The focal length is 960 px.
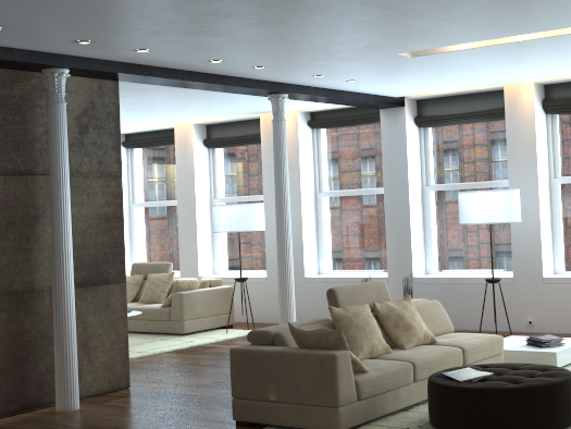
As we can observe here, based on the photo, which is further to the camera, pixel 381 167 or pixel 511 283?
pixel 381 167

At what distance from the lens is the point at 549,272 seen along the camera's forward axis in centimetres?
1141

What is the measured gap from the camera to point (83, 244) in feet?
29.4

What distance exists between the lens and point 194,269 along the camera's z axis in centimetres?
1494

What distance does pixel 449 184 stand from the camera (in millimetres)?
12452

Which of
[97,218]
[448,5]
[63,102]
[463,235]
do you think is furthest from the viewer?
[463,235]

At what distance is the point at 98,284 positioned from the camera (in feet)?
29.8

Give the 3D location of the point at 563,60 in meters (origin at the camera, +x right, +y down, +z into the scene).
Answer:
(2.82, -1.56, 9.52)

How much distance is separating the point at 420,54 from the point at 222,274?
6886 mm

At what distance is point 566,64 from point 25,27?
5.50 metres

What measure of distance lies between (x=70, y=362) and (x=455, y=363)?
3.24 metres

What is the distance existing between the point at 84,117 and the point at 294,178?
504 cm

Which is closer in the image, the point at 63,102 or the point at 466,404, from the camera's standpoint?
the point at 466,404

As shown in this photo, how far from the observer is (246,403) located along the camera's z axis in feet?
23.8

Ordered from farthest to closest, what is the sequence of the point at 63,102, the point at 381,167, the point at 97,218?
the point at 381,167 > the point at 97,218 > the point at 63,102

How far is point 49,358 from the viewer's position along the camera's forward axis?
8.66 m

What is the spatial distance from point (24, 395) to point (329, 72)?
13.8ft

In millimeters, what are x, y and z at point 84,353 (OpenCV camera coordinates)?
(-1788, 1238, 8942)

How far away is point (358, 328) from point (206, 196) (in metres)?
7.65

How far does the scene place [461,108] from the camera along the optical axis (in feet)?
40.0

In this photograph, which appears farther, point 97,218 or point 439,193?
point 439,193

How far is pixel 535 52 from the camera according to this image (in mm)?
8969

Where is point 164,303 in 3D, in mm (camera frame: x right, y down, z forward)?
(-1608, 1187, 13280)
